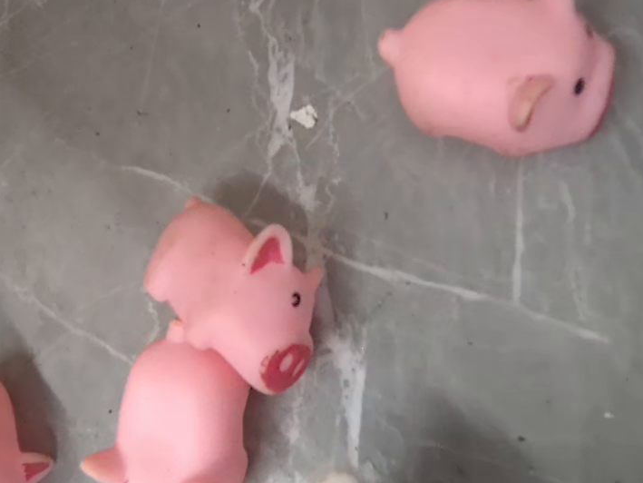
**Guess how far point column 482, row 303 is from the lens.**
Approximately 14.6 centimetres.

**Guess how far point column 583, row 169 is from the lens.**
Approximately 14.6 centimetres.

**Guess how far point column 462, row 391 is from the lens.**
Approximately 14.3 centimetres.

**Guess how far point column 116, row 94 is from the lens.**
Approximately 18.8 centimetres.

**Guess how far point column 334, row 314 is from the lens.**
Approximately 15.5 centimetres.

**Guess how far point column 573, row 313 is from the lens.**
Approximately 14.0 centimetres.

